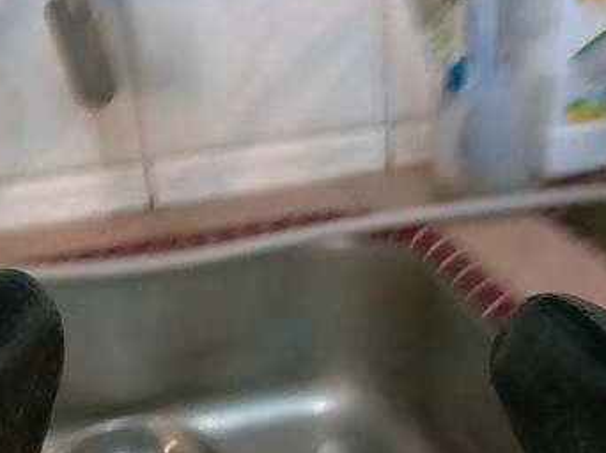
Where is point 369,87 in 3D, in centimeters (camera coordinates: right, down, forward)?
(4.8, -10.5, 56.4)

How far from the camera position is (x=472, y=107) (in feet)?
1.56

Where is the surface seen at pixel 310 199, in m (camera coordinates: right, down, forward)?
(0.004, -0.019, 0.540)

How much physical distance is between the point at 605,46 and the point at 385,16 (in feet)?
0.49

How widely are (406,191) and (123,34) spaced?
0.763 ft

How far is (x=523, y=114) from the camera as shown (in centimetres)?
48.8

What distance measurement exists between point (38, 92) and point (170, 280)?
0.17 m

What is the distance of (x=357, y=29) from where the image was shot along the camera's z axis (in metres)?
0.55

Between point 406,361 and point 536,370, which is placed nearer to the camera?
point 536,370

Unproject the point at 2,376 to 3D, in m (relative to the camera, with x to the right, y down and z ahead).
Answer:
(-0.032, 0.016, 0.072)

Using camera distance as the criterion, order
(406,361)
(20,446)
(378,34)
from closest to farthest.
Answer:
(20,446) < (406,361) < (378,34)

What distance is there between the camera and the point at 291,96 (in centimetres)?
55.1

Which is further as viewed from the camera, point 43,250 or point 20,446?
point 43,250

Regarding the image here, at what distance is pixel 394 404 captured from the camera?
0.50 m

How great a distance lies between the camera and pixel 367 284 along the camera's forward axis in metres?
0.49

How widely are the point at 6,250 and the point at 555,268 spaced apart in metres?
0.36

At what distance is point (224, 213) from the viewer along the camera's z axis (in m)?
0.53

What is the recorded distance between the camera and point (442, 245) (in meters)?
0.46

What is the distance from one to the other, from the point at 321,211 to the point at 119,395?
0.20 metres

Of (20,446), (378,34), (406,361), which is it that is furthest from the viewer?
(378,34)

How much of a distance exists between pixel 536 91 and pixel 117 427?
38.3 cm

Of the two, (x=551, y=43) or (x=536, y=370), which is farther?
(x=551, y=43)

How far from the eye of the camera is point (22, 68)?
1.618 ft
